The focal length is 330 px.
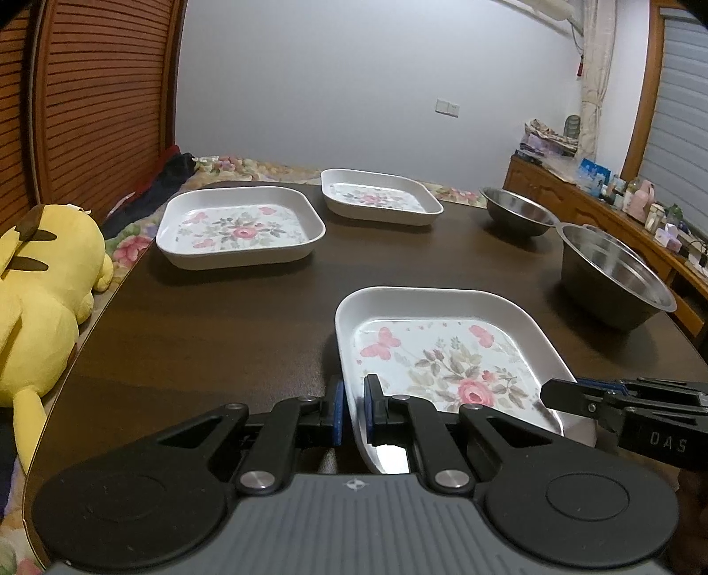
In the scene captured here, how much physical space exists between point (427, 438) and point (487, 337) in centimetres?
15.9

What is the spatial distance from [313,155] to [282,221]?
70.61 inches

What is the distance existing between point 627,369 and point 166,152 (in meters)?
1.339

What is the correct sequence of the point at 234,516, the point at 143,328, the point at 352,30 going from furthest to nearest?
the point at 352,30
the point at 143,328
the point at 234,516

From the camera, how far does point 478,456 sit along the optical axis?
72mm

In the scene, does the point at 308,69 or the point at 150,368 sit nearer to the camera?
the point at 150,368

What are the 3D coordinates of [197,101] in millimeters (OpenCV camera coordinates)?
(-977, -1245, 1536)

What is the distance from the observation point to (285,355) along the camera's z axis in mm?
174

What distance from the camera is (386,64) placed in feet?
5.140

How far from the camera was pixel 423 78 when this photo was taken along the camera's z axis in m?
1.638

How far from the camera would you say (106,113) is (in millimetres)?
548

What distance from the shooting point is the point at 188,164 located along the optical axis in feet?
3.215

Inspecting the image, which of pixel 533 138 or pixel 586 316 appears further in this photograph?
pixel 533 138

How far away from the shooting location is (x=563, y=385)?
0.158 meters

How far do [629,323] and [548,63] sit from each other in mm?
2383

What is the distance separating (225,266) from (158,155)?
1.078m

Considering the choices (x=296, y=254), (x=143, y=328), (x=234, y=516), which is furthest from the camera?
(x=296, y=254)

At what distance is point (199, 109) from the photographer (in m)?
1.575

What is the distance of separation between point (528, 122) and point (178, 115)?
230.9 cm

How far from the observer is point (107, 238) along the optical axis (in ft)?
1.865

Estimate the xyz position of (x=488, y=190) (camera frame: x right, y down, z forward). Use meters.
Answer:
(0.190, -0.169, 0.435)

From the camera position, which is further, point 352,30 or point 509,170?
point 509,170

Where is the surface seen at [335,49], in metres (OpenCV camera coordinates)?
(-0.136, -1.488, 1.477)
